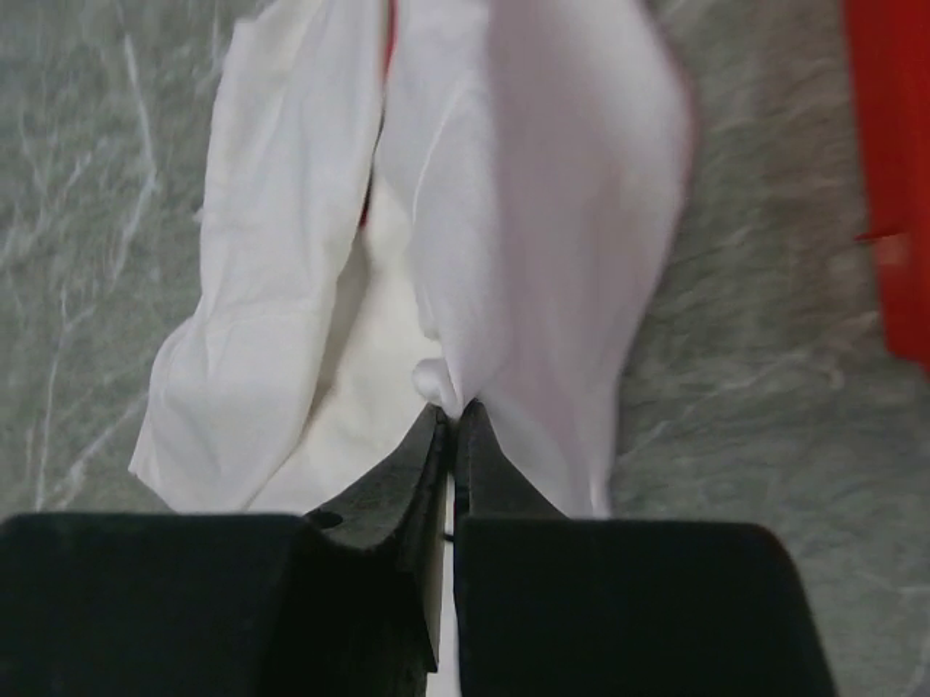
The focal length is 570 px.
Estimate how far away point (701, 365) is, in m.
0.290
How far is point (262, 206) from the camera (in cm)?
31.7
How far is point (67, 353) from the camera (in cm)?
36.8
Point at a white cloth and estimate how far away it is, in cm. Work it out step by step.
Position in the image: (353, 308)
Edge pixels: (201, 252), (663, 259)
Size in pixels = √((663 - 201)² + (259 - 252)²) = 462 px
True size ≈ 25.9 cm
Depth = focal length · true size / size in pixels = 570 · 25.9 / 462 = 32.0 cm
